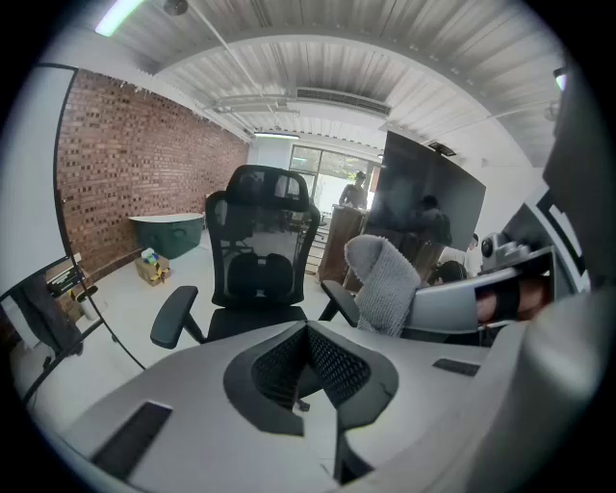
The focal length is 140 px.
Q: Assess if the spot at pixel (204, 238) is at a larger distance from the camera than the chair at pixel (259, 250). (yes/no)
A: Yes.
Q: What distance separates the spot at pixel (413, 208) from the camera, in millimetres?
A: 856
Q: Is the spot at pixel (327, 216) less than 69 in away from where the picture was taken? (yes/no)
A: No.
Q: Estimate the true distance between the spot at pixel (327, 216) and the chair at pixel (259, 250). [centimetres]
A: 395.7
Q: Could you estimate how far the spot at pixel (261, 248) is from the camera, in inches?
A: 23.6
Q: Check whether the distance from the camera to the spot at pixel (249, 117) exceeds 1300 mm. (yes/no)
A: Yes.
